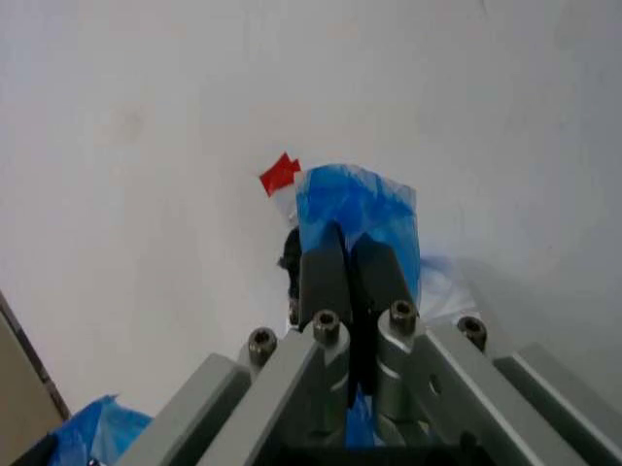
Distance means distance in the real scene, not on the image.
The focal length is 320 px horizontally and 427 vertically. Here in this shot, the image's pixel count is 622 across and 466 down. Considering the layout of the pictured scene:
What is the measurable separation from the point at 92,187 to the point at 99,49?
0.183 meters

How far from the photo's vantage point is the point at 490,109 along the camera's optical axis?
1.056 ft

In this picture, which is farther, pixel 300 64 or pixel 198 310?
pixel 198 310

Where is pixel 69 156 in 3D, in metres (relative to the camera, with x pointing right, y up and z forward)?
(-0.429, 0.109, 0.561)

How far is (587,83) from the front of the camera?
11.43 inches

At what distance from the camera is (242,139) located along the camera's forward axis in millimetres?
431

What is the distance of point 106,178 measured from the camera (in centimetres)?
54.1

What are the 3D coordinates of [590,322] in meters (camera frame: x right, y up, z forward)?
(0.303, -0.069, 0.335)

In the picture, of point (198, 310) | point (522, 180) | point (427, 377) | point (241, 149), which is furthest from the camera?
point (198, 310)

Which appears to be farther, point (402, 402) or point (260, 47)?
point (260, 47)

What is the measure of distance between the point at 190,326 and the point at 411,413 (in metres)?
0.530

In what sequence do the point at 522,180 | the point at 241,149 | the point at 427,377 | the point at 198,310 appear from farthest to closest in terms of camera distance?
the point at 198,310 > the point at 241,149 > the point at 522,180 > the point at 427,377

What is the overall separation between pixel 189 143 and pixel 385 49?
0.290 metres

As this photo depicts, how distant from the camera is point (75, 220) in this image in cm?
59.8

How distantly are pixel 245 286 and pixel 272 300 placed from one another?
47 mm

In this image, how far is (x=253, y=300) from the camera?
49.2 centimetres

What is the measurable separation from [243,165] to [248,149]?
0.019 meters

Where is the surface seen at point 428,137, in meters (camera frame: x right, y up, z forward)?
(0.133, 0.083, 0.349)

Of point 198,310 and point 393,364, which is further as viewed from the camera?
point 198,310

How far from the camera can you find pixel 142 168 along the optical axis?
1.664ft

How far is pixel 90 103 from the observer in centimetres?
51.3

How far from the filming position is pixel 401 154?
0.364 m

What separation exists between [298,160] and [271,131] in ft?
0.152
